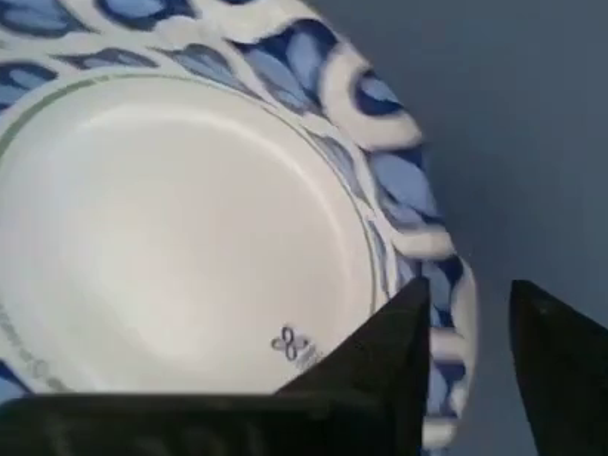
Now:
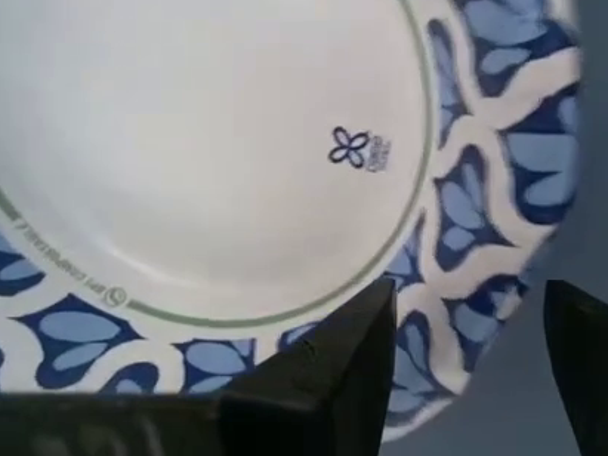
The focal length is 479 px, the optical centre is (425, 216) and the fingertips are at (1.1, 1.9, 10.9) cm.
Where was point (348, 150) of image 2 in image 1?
[288, 344]
